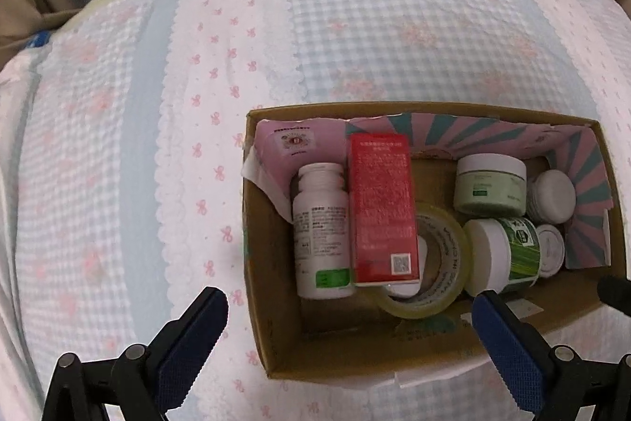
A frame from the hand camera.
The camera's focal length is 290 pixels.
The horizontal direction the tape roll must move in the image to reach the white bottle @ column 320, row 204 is left.
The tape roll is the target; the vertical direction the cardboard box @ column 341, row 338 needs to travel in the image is up.
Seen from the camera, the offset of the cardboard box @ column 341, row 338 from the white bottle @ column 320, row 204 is 2 cm right, 11 cm down and 1 cm back.
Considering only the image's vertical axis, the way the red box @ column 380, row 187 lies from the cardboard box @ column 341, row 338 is up.
